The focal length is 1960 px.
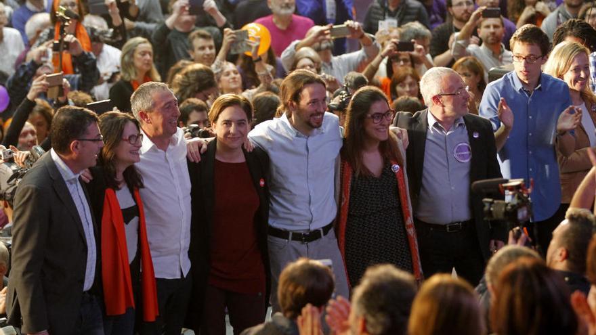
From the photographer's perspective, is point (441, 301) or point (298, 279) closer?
point (441, 301)

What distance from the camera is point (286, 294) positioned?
8.22m

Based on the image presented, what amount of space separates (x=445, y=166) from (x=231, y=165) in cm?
145

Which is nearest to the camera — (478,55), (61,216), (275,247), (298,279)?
(298,279)

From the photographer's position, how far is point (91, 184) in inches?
431

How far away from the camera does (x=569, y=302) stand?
6.50 meters

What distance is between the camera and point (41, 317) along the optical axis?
9.84 metres

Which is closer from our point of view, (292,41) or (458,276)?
(458,276)

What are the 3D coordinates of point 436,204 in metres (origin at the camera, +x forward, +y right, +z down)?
(12.29, 0.87, 0.23)

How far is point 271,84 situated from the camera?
1872 centimetres

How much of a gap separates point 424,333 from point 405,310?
0.74 m

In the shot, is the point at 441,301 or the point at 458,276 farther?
the point at 458,276

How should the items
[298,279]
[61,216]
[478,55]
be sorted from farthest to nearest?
1. [478,55]
2. [61,216]
3. [298,279]

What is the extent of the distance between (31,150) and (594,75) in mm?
4895

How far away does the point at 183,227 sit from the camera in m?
11.5

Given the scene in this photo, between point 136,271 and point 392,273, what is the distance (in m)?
4.35

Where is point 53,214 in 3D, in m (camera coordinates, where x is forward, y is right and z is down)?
(10.04, -1.25, 0.24)

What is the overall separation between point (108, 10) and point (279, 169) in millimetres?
8188

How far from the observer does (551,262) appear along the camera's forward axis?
8.73m

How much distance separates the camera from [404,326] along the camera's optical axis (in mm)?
6848

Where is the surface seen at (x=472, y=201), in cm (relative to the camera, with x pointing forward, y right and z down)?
(1230, 109, 21)

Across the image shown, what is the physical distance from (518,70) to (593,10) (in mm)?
5297

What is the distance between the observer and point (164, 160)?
1151 centimetres
